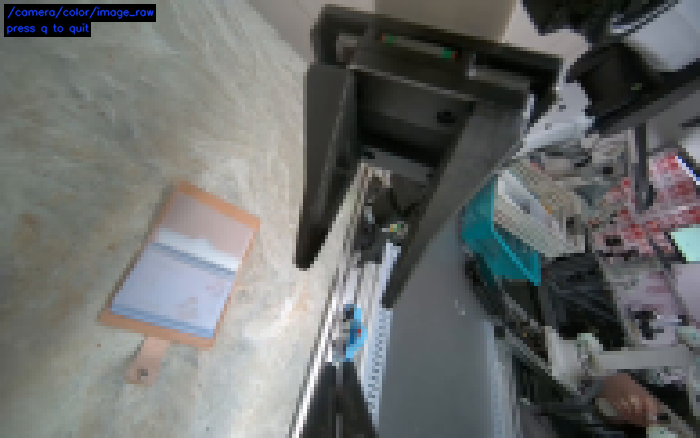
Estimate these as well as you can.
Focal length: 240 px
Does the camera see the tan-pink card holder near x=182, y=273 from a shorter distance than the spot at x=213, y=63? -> Yes.
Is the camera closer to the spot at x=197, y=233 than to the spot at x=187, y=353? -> No.
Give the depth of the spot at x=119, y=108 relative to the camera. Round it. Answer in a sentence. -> The depth at the spot at x=119, y=108 is 30 cm.
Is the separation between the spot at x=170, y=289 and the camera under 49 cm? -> Yes.
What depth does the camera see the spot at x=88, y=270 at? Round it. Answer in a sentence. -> Measured from the camera, the spot at x=88, y=270 is 23 cm away.
